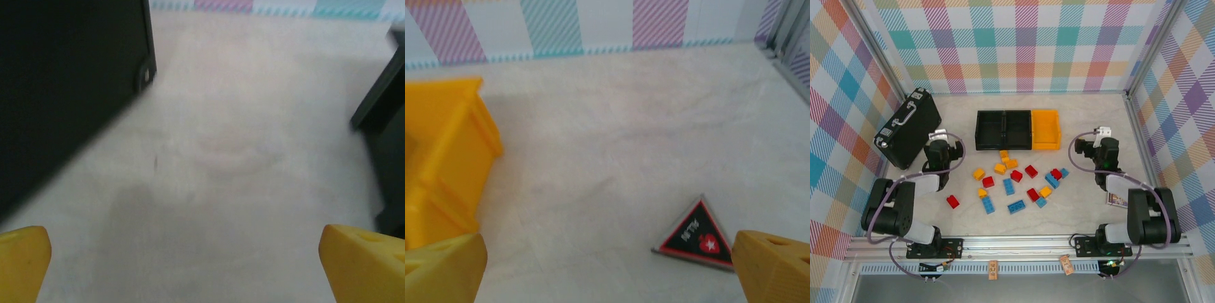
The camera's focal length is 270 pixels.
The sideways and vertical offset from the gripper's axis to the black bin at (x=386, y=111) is 6.1in to the right and 0.1in up.
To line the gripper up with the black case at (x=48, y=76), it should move 3.2in to the left and 1.4in up.
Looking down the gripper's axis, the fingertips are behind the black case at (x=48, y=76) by 3.7in.
